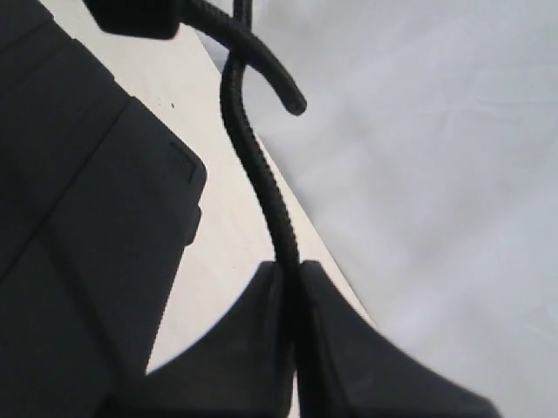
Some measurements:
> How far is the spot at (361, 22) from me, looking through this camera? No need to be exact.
465 mm.
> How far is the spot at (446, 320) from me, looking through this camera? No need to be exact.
512 mm.
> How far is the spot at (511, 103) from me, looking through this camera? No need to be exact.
438 mm.
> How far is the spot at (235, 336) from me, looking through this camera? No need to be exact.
76 mm.
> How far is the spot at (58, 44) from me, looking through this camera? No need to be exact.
197 mm.
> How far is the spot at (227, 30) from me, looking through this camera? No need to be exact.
106 mm.
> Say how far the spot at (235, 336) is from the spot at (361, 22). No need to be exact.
Roughly 451 mm in a straight line.
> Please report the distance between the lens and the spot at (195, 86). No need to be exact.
It's roughly 456 mm from the lens.
